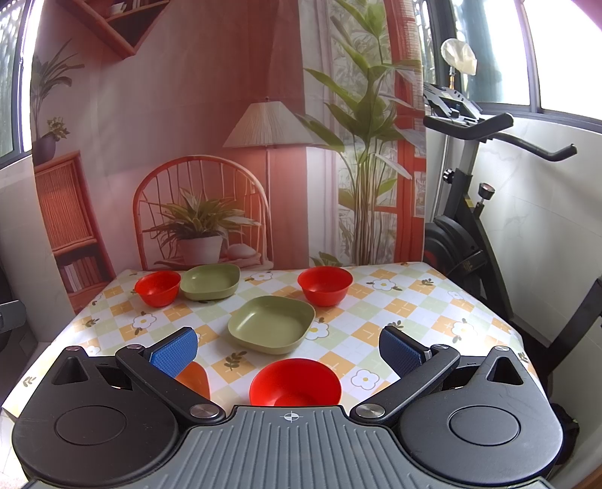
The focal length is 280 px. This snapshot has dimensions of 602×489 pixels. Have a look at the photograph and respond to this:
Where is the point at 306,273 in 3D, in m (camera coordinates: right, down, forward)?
(0.043, 0.023, 0.644)

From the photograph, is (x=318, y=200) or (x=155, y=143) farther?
(x=318, y=200)

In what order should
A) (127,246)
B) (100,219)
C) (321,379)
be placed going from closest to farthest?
(321,379), (100,219), (127,246)

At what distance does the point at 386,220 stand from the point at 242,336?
59.9cm

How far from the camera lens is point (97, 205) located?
0.715 meters

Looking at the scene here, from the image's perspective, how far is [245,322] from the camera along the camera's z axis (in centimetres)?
54.8

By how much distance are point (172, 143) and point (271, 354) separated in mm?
604

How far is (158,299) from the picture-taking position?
23.58 inches

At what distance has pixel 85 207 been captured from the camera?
0.706 metres

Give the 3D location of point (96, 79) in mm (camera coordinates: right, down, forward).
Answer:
(-551, -530, 537)

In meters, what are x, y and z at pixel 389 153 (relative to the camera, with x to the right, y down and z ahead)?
(0.315, -0.338, 0.780)

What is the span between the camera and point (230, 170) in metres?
0.750

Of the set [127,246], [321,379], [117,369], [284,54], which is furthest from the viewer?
[127,246]

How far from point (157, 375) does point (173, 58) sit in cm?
82.0

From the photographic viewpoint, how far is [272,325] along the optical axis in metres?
0.544

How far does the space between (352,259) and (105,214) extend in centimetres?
81.2

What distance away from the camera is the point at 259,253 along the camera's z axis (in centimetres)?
89.1

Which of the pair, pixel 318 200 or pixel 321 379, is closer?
pixel 321 379

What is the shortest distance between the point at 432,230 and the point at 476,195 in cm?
22.6

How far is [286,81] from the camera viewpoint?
2.149 ft

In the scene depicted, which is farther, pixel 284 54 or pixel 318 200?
pixel 318 200

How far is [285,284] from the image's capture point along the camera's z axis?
698 mm

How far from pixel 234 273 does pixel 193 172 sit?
30.8 centimetres
